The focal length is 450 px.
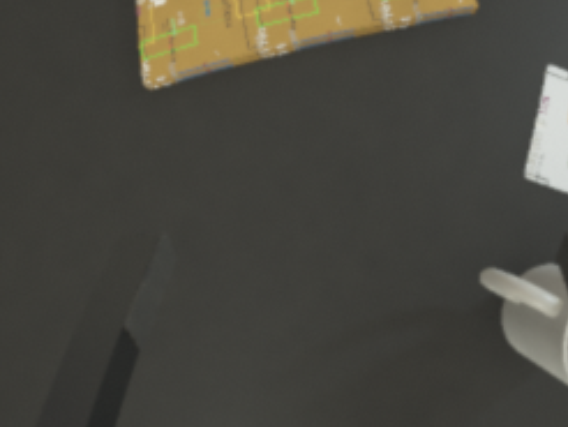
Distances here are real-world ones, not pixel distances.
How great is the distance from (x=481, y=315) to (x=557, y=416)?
0.102 m

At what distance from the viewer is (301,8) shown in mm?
284

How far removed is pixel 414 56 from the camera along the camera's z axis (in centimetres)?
28.3

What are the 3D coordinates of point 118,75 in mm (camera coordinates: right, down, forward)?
(-126, -99, 314)

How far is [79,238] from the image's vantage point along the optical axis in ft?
1.025

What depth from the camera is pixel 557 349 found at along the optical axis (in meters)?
0.183

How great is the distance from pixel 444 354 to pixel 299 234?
0.123 metres

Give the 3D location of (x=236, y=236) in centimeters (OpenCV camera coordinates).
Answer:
(-3.1, 1.5, 29.5)

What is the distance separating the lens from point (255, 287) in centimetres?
29.2

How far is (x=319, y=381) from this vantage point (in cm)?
28.3

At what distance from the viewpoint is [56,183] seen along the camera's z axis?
0.318 metres

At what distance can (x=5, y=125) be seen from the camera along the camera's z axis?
0.329m
